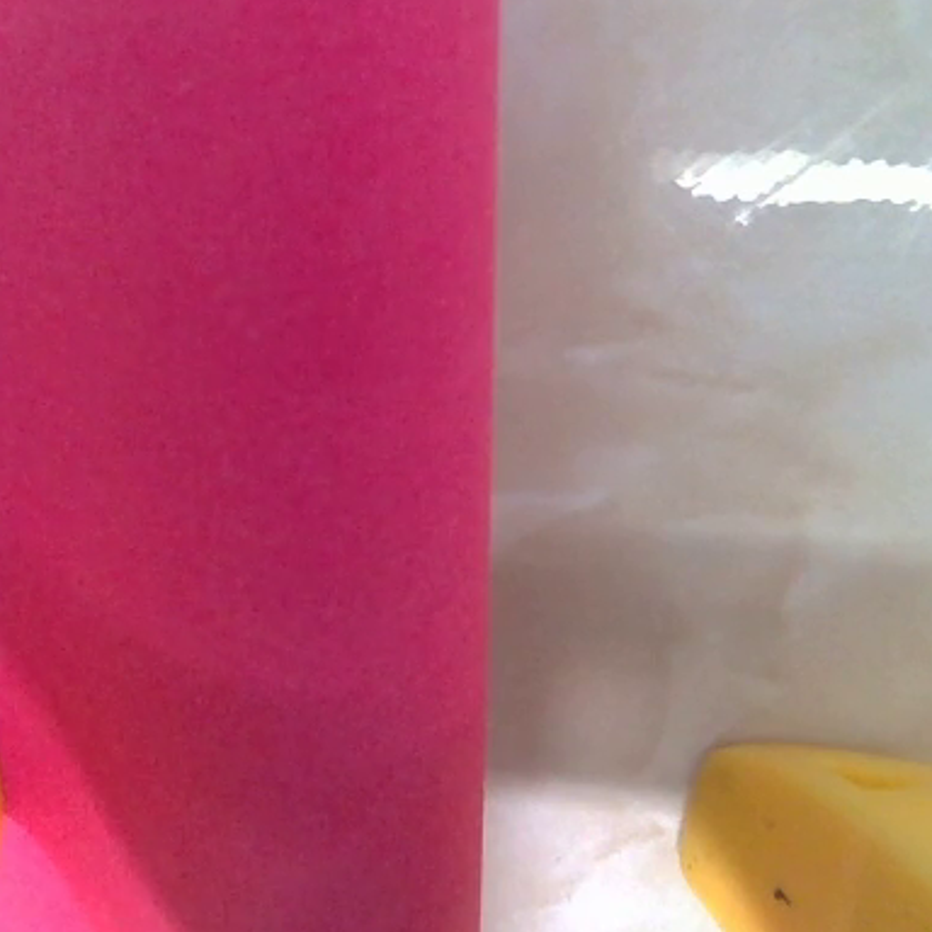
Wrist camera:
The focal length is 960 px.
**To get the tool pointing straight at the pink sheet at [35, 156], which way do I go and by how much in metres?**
Left by 0.023 m, up by 0.059 m.

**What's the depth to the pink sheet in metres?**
0.066 m.

